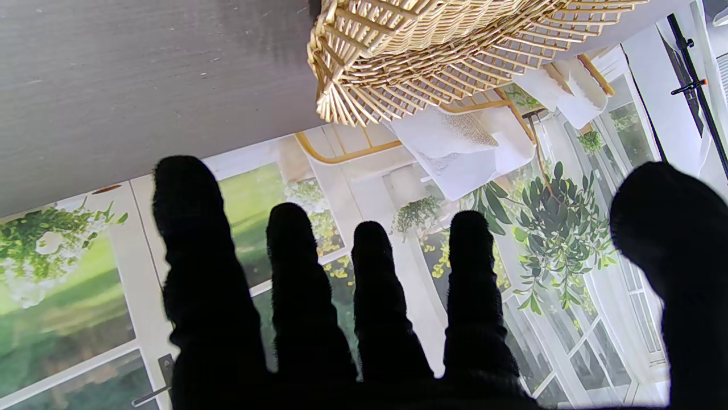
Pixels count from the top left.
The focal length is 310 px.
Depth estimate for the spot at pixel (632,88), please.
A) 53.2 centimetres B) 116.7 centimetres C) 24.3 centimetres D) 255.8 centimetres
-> B
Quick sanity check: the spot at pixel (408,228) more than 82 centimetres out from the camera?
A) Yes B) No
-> B
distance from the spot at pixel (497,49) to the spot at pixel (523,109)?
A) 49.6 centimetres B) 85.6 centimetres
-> A
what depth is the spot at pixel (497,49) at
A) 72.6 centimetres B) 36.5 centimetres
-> B
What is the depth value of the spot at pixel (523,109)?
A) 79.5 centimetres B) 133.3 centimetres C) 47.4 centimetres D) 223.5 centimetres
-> A
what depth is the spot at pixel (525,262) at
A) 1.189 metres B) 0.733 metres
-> B
